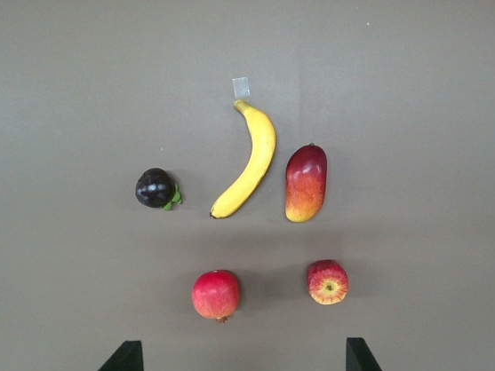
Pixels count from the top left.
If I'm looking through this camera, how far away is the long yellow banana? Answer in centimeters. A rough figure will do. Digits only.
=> 53
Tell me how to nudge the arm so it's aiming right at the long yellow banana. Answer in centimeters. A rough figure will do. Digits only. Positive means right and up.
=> 0, 16
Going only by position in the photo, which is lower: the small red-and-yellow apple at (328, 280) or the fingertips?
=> the fingertips
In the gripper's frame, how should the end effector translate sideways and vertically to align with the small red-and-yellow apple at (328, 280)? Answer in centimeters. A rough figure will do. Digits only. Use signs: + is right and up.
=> 10, -7
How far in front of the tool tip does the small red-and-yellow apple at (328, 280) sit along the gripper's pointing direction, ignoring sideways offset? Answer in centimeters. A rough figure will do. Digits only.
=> 36
